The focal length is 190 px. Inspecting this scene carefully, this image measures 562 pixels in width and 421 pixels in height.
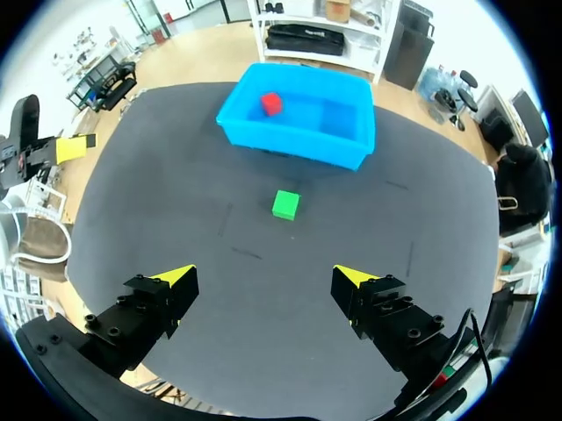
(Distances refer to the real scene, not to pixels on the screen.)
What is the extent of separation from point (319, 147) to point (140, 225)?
0.339 meters

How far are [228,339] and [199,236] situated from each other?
170 mm

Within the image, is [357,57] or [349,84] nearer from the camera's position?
[349,84]

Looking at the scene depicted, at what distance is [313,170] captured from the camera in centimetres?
28.5

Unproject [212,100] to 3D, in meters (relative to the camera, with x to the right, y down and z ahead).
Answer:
(-0.135, -0.238, 0.362)

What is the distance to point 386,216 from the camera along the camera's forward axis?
25.0 centimetres

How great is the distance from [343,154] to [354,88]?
154mm

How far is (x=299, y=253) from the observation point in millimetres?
250

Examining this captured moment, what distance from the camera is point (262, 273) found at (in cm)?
24.8

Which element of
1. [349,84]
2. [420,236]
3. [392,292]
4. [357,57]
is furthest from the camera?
[357,57]

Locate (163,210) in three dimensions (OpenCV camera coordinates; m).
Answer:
(-0.189, 0.010, 0.290)

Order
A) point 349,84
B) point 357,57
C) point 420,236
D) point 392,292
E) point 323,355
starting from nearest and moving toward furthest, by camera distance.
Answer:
point 392,292, point 323,355, point 420,236, point 349,84, point 357,57

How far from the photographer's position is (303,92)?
0.320 m

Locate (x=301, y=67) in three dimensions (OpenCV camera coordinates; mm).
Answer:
(55, -249, 266)

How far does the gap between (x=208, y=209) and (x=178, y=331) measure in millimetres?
219

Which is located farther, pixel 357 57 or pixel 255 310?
pixel 357 57

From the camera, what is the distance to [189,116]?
0.353 m

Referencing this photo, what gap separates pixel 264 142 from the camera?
0.276 m

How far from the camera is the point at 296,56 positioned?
4.195ft

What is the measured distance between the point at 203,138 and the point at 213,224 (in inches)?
6.84

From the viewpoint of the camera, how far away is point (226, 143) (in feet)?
1.040
